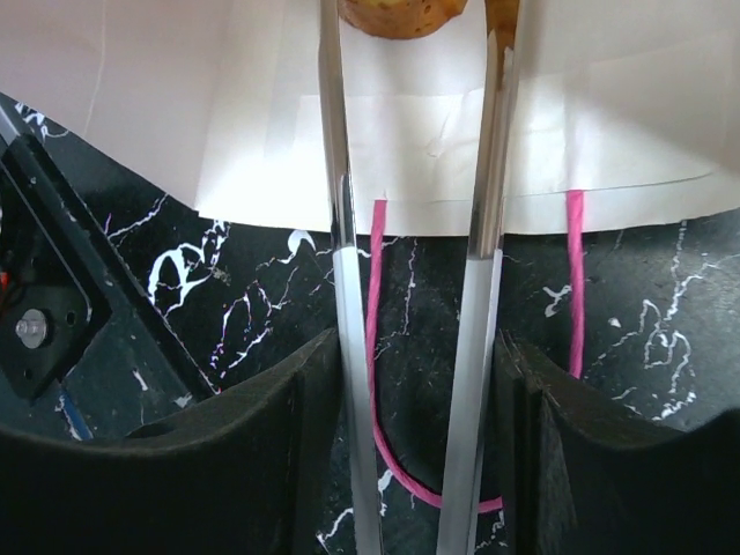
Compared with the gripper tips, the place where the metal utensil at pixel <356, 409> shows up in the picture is lower.
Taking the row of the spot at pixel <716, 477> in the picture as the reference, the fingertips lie above it.
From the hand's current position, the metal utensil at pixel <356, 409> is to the left.
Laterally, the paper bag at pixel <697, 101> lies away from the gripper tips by 87 mm right.
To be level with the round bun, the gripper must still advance 103 mm.
